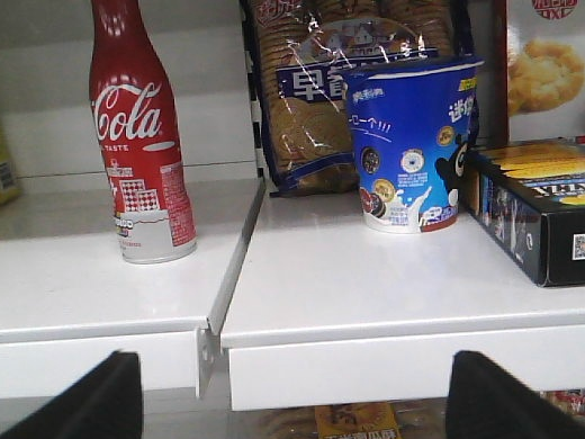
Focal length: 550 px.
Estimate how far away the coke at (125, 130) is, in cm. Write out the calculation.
Physical span ≈ 4.9 cm
Endpoints: (97, 136), (175, 122)
Apparent span = √((175 − 97)² + (136 − 122)²) = 79 px
Depth = focal length × physical span / apparent span = 550 × 4.9 / 79 = 34.1 cm
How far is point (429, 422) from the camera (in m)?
0.518
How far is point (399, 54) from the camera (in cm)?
47.6
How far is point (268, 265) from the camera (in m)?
0.351
